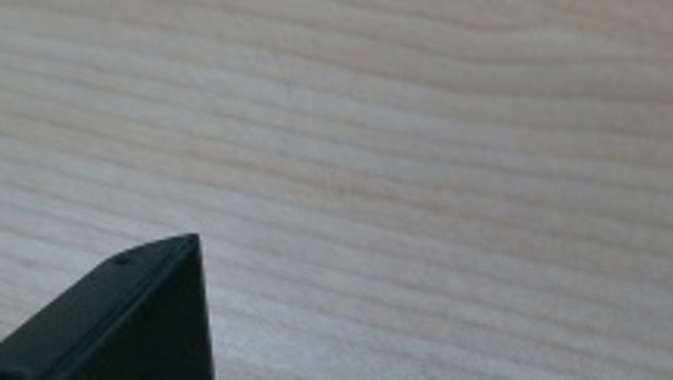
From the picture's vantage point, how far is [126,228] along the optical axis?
142 millimetres

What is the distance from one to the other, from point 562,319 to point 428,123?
0.05 metres

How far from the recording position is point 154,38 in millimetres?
170

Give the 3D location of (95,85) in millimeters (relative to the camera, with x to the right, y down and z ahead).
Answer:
(-54, -23, 165)

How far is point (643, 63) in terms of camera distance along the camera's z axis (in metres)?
0.14

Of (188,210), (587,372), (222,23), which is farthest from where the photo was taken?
(222,23)

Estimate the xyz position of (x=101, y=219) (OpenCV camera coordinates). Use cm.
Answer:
(-4.6, 0.6, 14.5)

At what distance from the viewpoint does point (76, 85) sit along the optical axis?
0.17m

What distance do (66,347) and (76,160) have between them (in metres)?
0.09

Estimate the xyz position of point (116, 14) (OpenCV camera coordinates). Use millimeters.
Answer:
(-52, -43, 177)

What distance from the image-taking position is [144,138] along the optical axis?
154mm

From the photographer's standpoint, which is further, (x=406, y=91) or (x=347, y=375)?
(x=406, y=91)

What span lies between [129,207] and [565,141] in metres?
0.09

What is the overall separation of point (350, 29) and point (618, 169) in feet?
0.23

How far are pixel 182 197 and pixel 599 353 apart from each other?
0.09 meters

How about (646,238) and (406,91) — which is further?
(406,91)

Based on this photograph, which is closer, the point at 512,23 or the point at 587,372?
the point at 587,372

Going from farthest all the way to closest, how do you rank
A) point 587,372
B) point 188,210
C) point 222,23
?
point 222,23
point 188,210
point 587,372

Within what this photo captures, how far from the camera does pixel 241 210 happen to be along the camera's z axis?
141mm

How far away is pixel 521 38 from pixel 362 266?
0.07 metres

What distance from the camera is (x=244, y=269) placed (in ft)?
0.44

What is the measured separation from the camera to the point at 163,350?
84 mm

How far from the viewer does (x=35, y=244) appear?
0.14 meters
